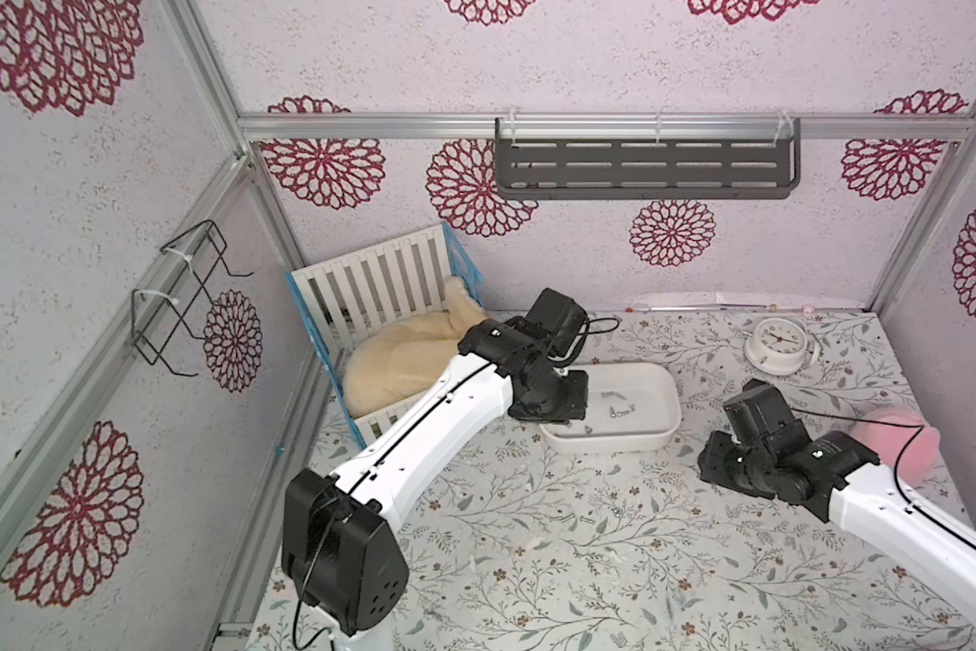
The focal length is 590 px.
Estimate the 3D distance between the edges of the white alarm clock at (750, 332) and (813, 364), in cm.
13.6
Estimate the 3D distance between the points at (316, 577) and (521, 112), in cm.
75.9
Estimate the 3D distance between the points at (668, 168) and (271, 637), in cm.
92.7
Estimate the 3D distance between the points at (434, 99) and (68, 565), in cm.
79.1
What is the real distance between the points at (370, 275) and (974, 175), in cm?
106.1
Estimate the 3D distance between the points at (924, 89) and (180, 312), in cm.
115.4
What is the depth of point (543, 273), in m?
1.214
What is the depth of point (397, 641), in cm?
83.0
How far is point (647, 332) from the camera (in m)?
1.211
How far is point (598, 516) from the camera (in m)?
0.948
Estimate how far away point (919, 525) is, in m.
0.500
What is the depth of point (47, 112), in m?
0.622
